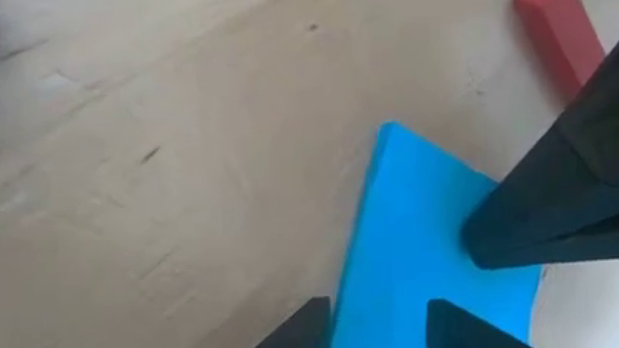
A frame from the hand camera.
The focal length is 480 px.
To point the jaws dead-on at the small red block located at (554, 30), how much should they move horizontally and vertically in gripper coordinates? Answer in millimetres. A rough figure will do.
57 mm right; 64 mm up
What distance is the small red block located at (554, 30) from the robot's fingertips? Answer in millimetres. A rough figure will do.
102 mm
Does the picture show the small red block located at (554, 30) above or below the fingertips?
above
